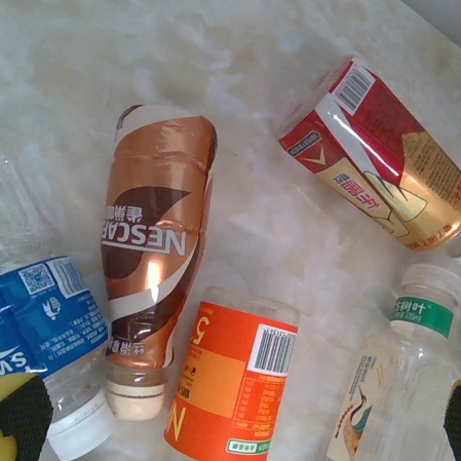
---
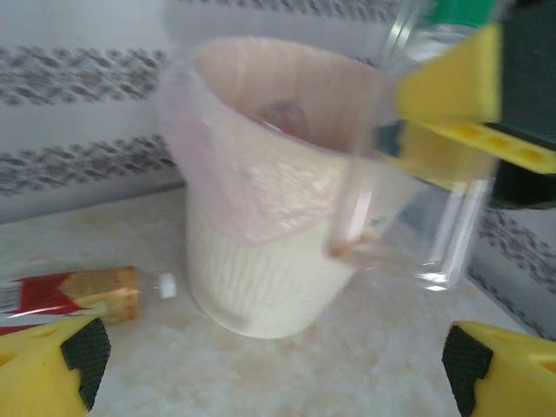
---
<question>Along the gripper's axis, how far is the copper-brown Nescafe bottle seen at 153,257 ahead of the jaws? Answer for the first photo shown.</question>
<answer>Close to 10.9 cm.</answer>
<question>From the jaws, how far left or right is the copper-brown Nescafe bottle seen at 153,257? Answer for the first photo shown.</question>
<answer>Looks like 4.6 cm left.</answer>
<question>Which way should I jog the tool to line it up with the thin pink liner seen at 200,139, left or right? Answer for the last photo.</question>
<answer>Going by the photo, left.</answer>
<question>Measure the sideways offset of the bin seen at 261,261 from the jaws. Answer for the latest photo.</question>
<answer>Looks like 1.3 cm left.</answer>
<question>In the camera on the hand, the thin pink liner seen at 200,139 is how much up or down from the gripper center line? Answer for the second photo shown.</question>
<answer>Move 1.0 cm up.</answer>
